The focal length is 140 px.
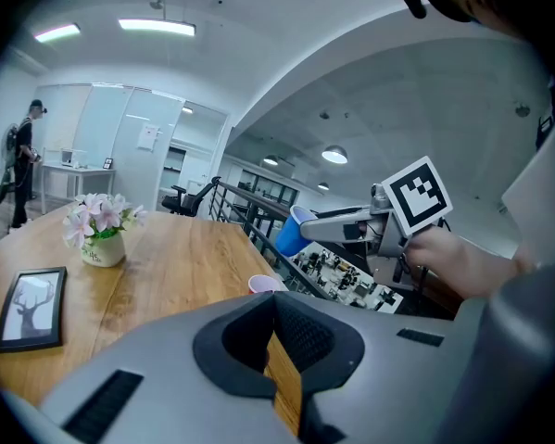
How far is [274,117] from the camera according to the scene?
345.2cm

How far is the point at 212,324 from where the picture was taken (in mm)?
55

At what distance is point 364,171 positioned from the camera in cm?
471.6

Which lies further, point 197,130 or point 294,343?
point 197,130

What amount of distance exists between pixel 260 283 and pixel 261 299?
0.25m

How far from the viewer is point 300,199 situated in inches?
249.90

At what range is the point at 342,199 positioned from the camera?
5864 millimetres

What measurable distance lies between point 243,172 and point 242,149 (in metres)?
1.00

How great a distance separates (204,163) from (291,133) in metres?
3.09

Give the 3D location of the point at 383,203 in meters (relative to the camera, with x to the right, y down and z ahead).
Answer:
(0.128, -0.023, 0.148)

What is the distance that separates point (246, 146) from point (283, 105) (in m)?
2.65

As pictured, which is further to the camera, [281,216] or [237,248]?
[281,216]

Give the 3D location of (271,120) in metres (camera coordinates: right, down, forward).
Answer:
(-0.165, -3.040, 3.642)

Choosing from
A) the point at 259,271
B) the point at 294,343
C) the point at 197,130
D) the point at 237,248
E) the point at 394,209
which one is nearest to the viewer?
the point at 294,343

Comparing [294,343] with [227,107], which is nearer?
[294,343]

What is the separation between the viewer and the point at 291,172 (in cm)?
570.8

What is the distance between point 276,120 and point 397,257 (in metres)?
4.62

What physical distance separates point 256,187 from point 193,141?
310.3cm

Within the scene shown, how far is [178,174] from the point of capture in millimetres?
4154

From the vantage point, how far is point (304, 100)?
254.7 centimetres

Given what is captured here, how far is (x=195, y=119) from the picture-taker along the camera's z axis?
342.2 centimetres

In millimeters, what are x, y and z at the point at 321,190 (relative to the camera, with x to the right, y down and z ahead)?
(1975, -1401, 6015)

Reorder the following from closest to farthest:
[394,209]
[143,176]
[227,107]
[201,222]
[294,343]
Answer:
[294,343]
[394,209]
[201,222]
[143,176]
[227,107]
